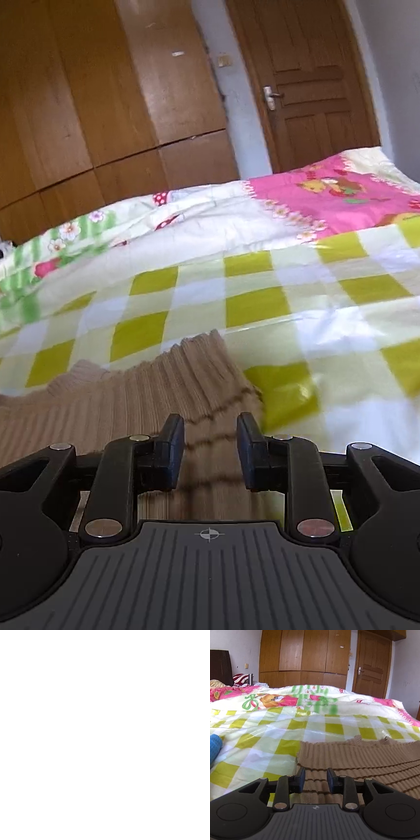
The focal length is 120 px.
depth reading for the yellow-checked bedspread near (315, 730): 33.9 cm
Euclidean distance the wardrobe near (305, 657) to the yellow-checked bedspread near (315, 730): 199.1 cm
range offset the door near (371, 665) behind the wardrobe near (305, 657): 43.0 cm
point (253, 699) depth (from camera): 51.0 cm
